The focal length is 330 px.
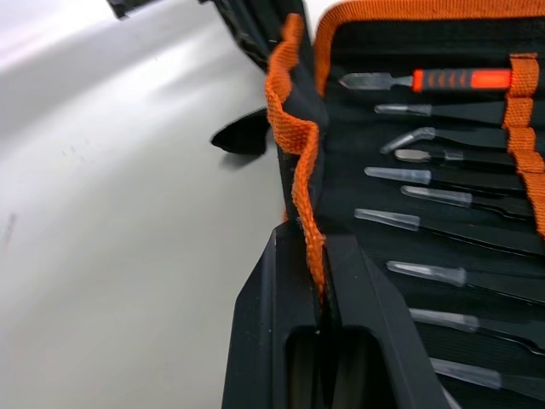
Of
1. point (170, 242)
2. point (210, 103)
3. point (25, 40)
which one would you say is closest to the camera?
point (170, 242)

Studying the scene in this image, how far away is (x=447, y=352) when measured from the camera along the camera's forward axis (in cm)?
9.2

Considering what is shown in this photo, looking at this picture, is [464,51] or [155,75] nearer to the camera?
[464,51]

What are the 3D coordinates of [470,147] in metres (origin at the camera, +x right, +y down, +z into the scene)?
(0.077, -0.022, 0.129)

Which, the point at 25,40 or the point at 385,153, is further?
the point at 25,40

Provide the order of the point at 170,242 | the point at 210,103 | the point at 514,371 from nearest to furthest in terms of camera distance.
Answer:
the point at 514,371
the point at 170,242
the point at 210,103

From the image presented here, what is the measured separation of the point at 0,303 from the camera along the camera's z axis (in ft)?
0.385

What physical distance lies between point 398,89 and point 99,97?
0.164 meters

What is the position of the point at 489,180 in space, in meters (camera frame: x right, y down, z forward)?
(0.079, -0.008, 0.120)

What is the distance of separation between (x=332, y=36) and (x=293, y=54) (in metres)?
0.045

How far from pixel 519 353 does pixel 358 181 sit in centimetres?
7.1

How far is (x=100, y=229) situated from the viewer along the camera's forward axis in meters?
0.133

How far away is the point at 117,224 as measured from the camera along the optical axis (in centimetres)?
13.4

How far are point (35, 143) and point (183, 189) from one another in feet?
0.316

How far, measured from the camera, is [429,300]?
0.099 meters

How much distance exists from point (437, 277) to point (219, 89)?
0.467 ft

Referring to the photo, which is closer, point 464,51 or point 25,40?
point 464,51

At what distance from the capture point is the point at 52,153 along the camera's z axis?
0.166 m

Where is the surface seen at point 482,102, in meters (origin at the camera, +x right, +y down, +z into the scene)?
(0.086, -0.041, 0.134)

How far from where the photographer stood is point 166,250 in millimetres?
123

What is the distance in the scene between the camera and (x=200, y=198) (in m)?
0.136

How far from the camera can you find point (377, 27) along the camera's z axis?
14.7 centimetres

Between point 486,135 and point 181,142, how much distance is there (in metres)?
0.131
